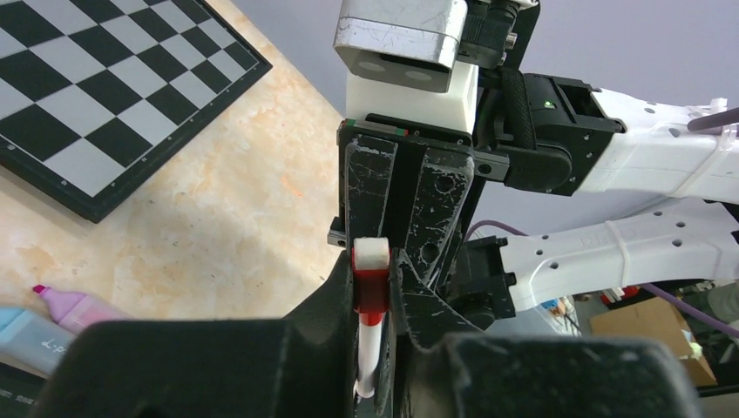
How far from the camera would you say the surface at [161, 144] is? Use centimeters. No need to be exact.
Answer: 33 cm
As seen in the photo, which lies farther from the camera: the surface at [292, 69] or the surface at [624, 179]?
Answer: the surface at [292, 69]
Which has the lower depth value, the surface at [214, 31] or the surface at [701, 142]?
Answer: the surface at [701, 142]
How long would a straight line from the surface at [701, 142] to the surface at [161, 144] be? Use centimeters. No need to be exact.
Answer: 41 cm
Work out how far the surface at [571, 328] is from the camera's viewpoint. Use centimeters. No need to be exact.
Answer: 87 cm
